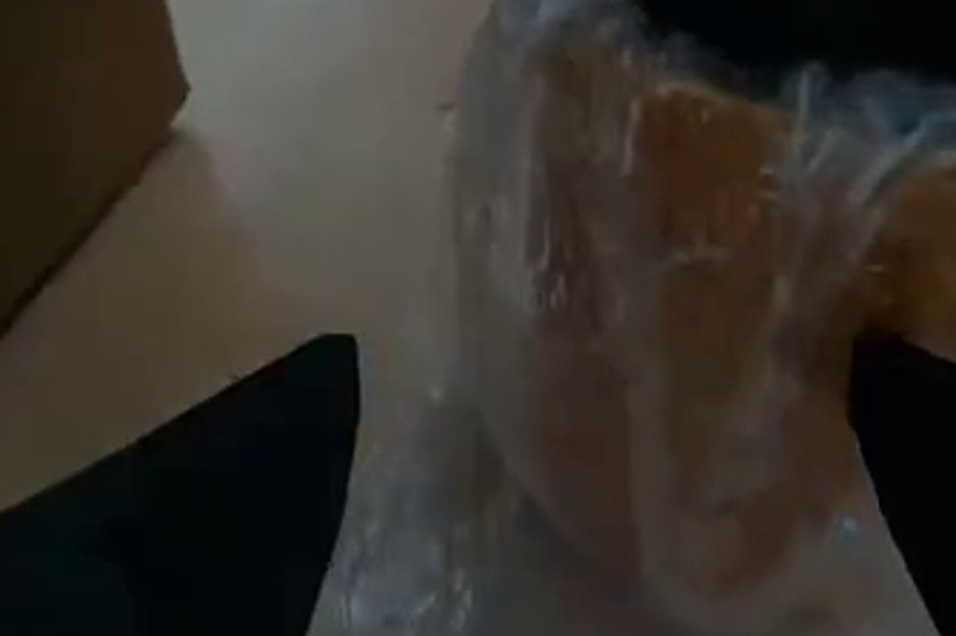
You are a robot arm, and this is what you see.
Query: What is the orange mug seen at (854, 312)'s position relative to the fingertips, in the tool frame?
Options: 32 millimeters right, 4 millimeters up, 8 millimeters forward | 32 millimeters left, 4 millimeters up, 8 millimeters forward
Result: 32 millimeters right, 4 millimeters up, 8 millimeters forward
